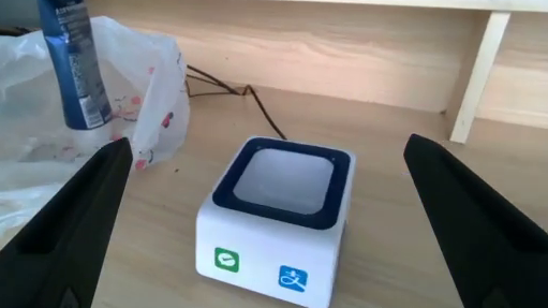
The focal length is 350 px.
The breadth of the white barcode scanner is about 9 centimeters.
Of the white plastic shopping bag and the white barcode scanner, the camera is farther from the white plastic shopping bag.
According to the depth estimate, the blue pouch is 39 centimeters from the camera.
